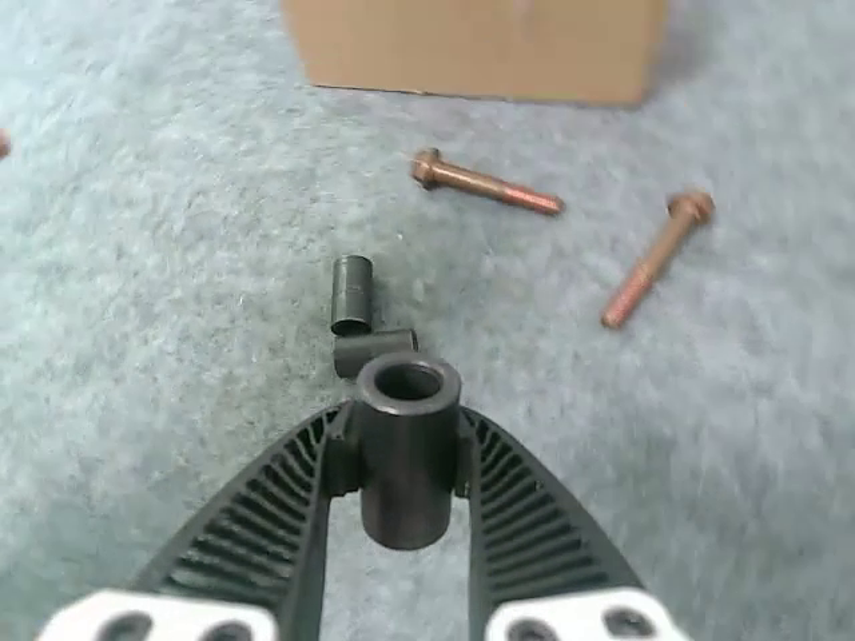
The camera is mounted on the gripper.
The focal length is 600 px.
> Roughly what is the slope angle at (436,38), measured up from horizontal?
88°
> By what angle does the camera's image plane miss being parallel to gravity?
61°
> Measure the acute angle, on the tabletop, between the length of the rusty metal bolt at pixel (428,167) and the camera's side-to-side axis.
27°
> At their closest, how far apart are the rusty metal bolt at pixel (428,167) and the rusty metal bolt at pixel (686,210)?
43 mm
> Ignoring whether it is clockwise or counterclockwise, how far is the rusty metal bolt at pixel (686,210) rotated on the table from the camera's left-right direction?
47°
